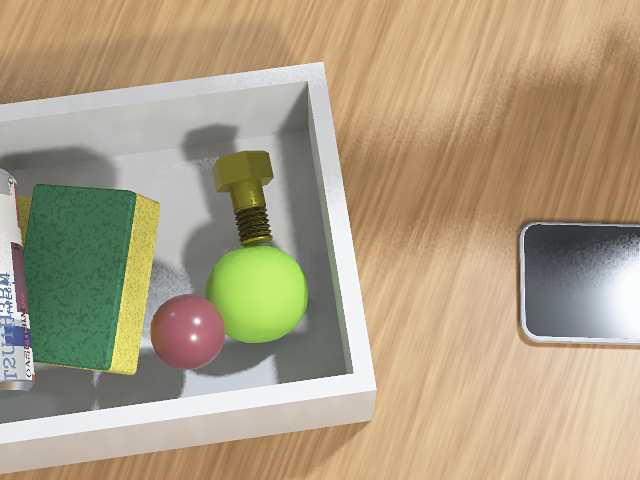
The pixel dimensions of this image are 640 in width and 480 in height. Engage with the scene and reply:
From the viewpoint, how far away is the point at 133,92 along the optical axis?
2.883ft

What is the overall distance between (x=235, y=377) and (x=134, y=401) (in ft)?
0.201

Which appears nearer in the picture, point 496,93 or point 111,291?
point 111,291

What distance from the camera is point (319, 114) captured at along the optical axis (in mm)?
874

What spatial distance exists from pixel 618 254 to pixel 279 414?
0.770 ft

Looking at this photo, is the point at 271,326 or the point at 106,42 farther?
the point at 106,42

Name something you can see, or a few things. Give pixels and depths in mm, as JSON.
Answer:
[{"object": "ball", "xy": [187, 332], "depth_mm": 833}, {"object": "sponge", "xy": [88, 275], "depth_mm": 834}]

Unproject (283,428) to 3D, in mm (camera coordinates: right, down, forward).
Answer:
(-21, 110, 875)

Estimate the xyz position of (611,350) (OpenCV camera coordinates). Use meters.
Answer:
(0.175, 0.066, 0.903)

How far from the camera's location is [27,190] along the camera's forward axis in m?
0.936

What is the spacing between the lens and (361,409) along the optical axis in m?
0.858

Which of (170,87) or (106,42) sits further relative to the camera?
(106,42)

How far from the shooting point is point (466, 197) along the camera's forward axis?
0.937 m

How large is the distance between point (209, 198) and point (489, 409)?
0.706 feet

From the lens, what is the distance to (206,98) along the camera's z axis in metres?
0.884

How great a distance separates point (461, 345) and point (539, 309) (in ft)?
0.169

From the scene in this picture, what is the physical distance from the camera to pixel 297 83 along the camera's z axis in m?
0.883

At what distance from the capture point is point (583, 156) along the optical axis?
37.23 inches
